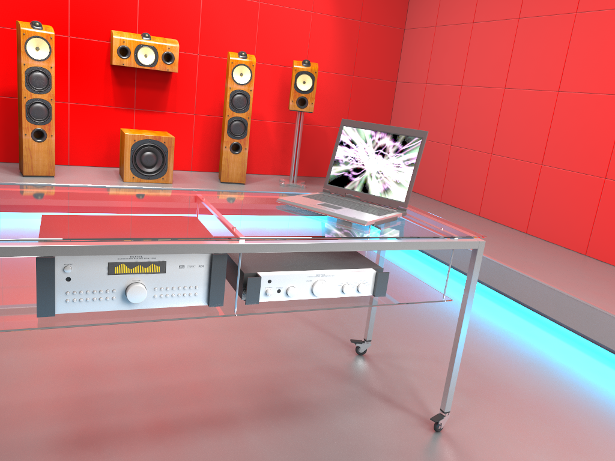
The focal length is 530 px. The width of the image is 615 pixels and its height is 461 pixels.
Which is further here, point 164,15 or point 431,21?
point 431,21

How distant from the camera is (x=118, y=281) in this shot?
1.26m

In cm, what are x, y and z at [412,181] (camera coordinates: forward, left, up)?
(176, -35, 16)

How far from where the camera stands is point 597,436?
1.88 m

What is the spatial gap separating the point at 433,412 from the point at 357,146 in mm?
989

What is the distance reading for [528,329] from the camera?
277 centimetres

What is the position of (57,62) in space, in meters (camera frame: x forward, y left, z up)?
(4.11, 1.93, 1.30)

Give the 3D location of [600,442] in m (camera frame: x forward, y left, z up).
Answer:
(1.85, -1.02, -0.74)

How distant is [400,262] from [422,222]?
1.98 metres

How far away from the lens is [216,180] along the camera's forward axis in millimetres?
4475

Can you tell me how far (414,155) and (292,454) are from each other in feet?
3.34

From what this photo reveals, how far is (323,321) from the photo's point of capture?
256cm

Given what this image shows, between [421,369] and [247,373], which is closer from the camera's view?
[247,373]

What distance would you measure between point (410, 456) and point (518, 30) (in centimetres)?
337

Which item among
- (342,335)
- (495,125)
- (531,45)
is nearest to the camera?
(342,335)

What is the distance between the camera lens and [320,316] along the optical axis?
261cm

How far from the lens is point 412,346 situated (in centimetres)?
241

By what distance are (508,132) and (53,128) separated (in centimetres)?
330

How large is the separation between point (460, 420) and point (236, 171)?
2.97m

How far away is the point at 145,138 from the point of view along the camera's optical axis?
3.94 m

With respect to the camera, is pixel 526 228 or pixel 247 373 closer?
pixel 247 373

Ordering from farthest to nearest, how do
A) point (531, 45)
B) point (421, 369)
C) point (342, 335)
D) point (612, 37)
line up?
point (531, 45), point (612, 37), point (342, 335), point (421, 369)

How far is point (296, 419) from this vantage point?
1773 millimetres
